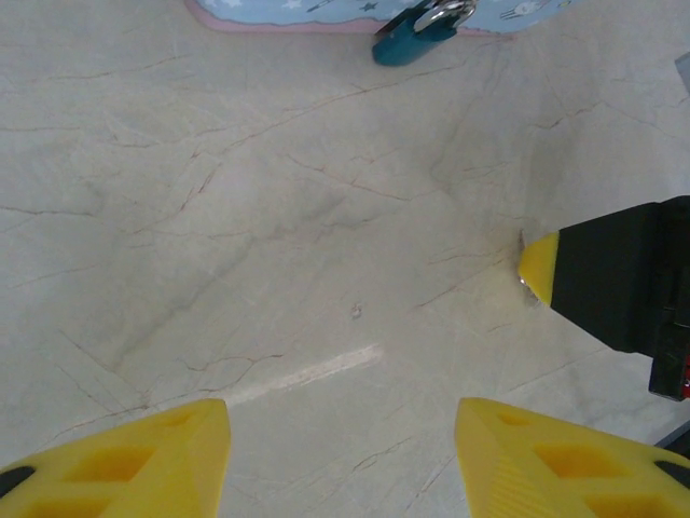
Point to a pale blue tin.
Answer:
(271, 12)

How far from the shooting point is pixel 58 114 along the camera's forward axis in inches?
5.08

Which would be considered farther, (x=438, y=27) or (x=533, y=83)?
(x=533, y=83)

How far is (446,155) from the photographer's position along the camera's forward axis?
20.1 centimetres

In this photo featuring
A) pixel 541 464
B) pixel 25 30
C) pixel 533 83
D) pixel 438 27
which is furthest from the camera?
pixel 533 83

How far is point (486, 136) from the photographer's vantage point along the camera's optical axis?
21.3 cm

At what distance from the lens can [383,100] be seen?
183 millimetres

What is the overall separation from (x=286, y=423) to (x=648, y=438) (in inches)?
11.54

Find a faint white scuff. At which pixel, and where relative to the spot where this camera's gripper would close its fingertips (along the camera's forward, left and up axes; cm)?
(307, 372), offset (8.2, 1.4, -1.1)

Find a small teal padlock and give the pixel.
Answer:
(415, 26)

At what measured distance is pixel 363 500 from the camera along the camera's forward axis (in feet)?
0.63

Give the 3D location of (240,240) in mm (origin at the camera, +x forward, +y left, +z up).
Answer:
(158, 37, 8)

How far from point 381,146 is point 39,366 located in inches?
5.87

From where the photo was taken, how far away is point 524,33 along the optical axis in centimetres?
22.0

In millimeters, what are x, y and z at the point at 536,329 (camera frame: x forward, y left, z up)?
(241, -113, -40)

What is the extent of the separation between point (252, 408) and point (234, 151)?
0.323 feet

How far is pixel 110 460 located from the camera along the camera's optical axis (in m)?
0.07

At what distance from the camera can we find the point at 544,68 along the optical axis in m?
0.23

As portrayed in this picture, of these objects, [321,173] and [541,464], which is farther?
[321,173]

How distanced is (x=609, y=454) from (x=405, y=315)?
0.13 metres
